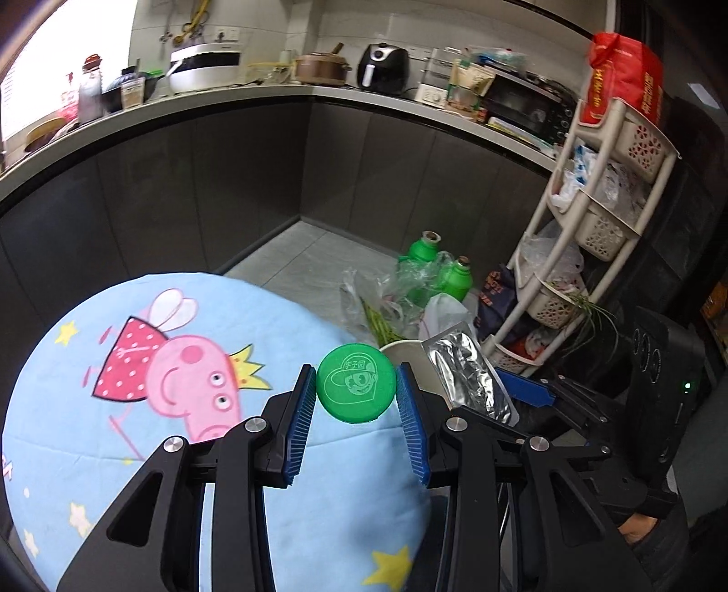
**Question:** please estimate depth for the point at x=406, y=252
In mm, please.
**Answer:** Its depth is about 1418 millimetres.

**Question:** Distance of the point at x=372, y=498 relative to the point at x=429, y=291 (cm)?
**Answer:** I'd say 79.8 centimetres.

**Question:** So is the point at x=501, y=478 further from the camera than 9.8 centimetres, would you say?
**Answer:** No.

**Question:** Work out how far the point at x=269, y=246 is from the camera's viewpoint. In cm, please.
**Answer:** That's 137.1 centimetres.

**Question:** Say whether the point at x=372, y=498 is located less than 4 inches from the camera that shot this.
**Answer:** No.

